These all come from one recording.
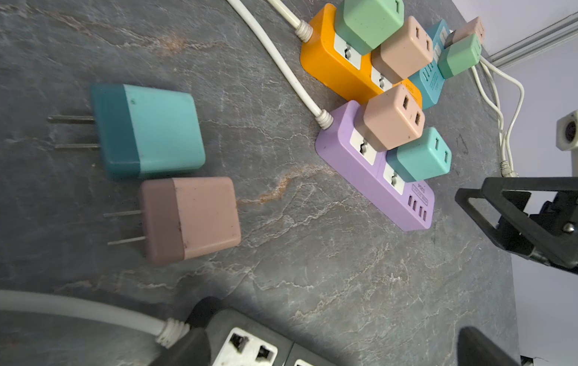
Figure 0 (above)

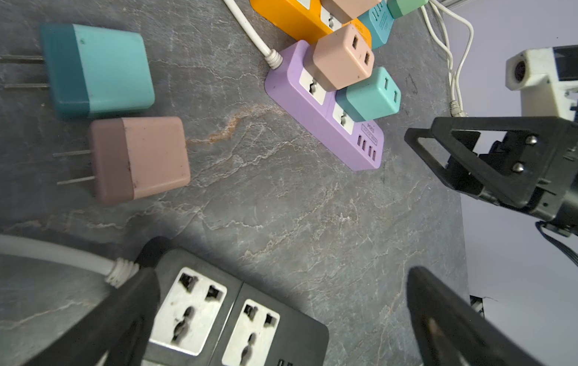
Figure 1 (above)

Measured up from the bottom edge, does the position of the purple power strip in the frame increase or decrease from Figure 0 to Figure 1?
increase
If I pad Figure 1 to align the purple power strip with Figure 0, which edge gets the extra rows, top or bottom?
top
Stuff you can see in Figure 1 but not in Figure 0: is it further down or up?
down
